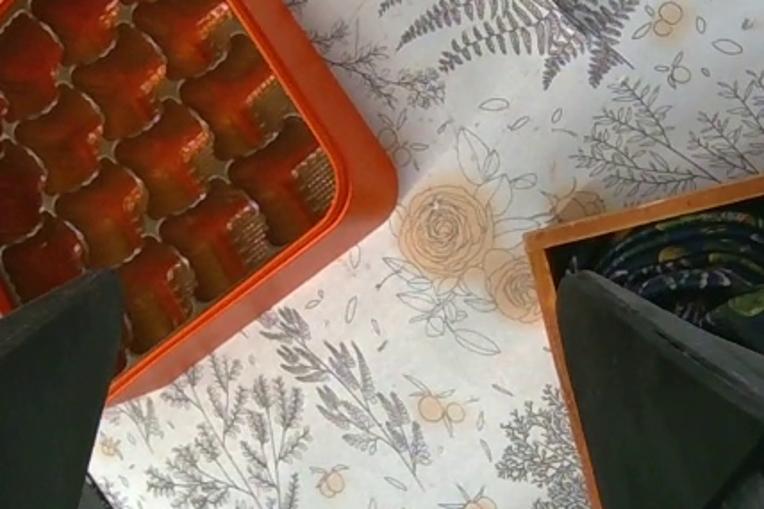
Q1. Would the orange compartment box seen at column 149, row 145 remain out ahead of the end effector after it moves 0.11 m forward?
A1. Yes

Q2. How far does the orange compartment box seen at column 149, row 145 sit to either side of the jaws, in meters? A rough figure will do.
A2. left: 0.09

